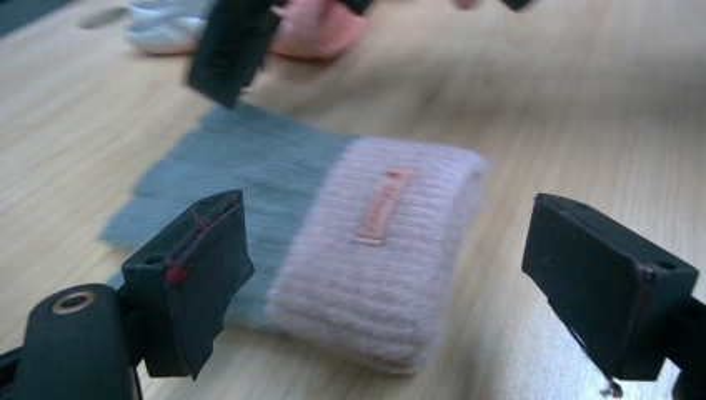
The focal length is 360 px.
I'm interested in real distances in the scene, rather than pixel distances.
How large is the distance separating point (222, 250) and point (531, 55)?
0.224 metres

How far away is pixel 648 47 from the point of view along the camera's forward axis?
0.214 m

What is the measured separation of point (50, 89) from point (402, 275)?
0.328 meters

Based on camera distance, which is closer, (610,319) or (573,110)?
(610,319)

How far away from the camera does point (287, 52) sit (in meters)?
0.246

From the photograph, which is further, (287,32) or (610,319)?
(287,32)

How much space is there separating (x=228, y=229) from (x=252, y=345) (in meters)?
0.064

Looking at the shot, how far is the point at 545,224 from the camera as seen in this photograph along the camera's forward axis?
3.47 inches

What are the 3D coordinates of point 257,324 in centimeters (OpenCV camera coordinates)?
(-3.6, 4.7, 13.6)

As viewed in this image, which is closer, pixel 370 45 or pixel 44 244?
pixel 44 244

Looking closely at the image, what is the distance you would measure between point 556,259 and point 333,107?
16.2cm

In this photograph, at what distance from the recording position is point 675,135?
0.169m

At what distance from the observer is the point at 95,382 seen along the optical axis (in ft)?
0.153

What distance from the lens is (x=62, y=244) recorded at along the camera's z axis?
0.178 m

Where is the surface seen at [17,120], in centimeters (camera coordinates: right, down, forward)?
(-24.5, -5.8, 26.2)

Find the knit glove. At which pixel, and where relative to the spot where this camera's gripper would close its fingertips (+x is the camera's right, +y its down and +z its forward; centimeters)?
[367,250], offset (-0.5, 1.0, 1.5)

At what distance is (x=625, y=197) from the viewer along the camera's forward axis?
0.151 m

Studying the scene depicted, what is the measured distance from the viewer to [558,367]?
4.52 inches
